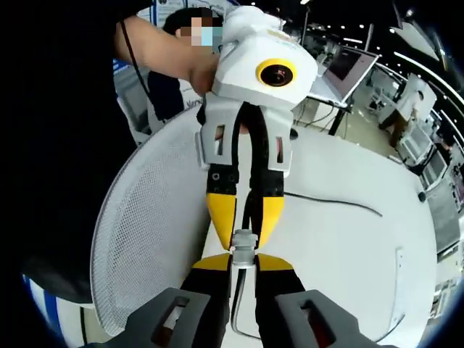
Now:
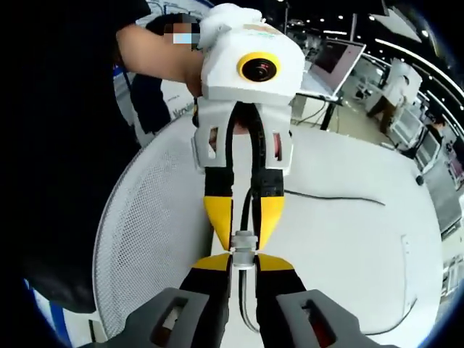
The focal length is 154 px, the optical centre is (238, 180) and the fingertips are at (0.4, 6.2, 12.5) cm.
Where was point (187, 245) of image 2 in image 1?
[183, 240]
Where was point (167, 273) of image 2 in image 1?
[163, 268]
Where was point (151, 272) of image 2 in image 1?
[147, 267]
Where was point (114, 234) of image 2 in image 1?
[112, 228]
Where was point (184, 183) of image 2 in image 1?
[186, 177]
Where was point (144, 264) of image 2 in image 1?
[141, 259]
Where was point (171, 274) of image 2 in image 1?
[166, 269]
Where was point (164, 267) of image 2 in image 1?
[160, 262]
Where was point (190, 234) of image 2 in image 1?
[187, 229]
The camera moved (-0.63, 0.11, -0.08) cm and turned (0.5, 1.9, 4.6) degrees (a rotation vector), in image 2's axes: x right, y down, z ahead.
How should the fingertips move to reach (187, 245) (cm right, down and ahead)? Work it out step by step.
In image 1: (183, 240)
Lens distortion: small
Corrected for the turn = (183, 240) rotated by (-0.5, -1.9, -4.6) degrees = (182, 247)
Shift in x = 182 - 187 = -5 px, too small to triangulate
Depth ≈ 26.0 cm
Right of the camera ≈ -9.5 cm
Down from the camera ≈ 12.2 cm
From the fingertips = (right, down, depth) - fingertips = (-9.5, 12.2, 26.0) - (0.4, 6.2, 12.5) = (-9.9, 6.0, 13.5) cm
If I closed now, would that point be between the fingertips? no
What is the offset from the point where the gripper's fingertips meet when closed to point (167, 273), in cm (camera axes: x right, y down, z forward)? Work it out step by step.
In image 1: (163, 268)
Lens distortion: too large to triangulate
Depth ≈ 20.5 cm
Right of the camera ≈ -11.9 cm
Down from the camera ≈ 15.8 cm
From the fingertips = (right, down, depth) - fingertips = (-11.9, 15.8, 20.5) - (0.4, 6.2, 12.5) = (-12.3, 9.6, 8.0) cm
If I closed now, would that point be between the fingertips? no
